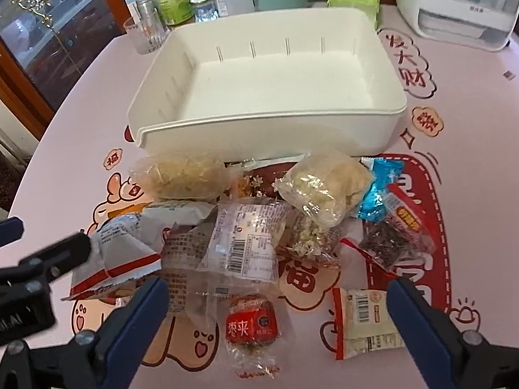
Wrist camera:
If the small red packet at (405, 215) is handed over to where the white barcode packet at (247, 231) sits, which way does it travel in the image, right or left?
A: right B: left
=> B: left
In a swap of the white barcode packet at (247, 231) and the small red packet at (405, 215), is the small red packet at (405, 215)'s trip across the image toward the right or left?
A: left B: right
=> A: left
